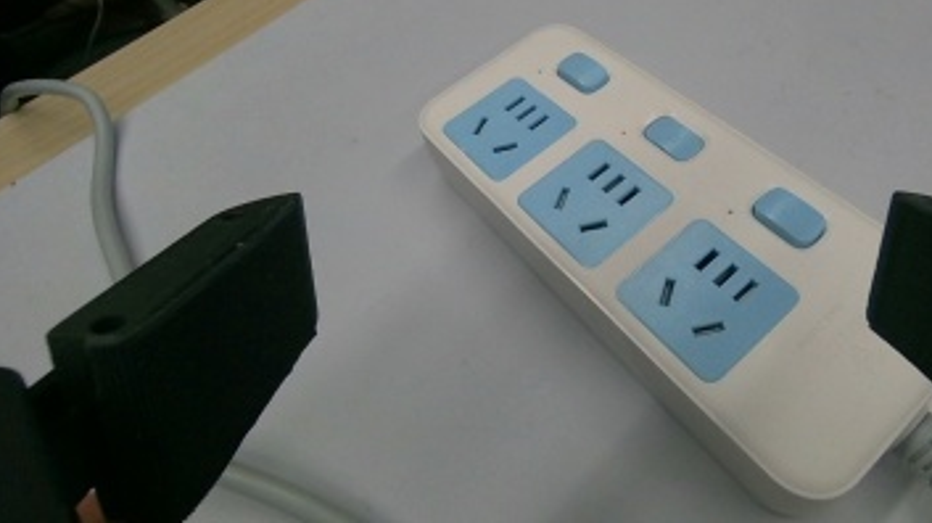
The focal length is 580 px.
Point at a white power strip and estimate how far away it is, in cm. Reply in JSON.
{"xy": [624, 246], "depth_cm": 15.8}
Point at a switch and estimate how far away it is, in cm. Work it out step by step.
Location: (788, 215)
Edges: (763, 196), (820, 239)
Span in pixels = sqrt((820 - 763)^2 + (239 - 196)^2) = 71 px
Physical span ≈ 1.8 cm
Depth = focal length * physical span / span in pixels = 580 * 1.8 / 71 = 14.7 cm
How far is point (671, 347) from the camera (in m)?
0.140
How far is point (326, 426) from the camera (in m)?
0.172
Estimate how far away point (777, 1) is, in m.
0.241
